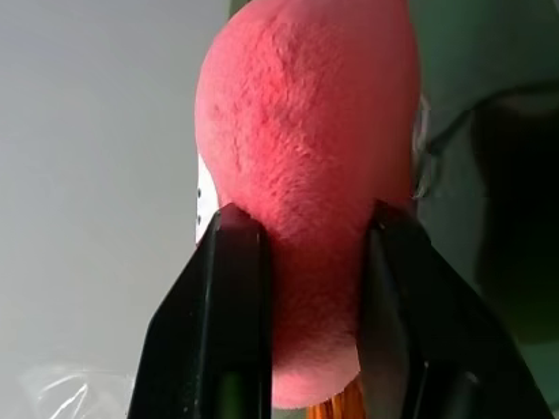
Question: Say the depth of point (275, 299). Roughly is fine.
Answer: 0.09 m or so.

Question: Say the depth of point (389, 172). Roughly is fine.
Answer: 0.09 m or so.

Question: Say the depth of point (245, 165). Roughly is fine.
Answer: 0.09 m or so.

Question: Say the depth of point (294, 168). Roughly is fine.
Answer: 0.08 m or so.

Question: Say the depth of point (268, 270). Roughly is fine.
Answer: 0.08 m or so.

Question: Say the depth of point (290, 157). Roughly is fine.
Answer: 0.08 m or so.

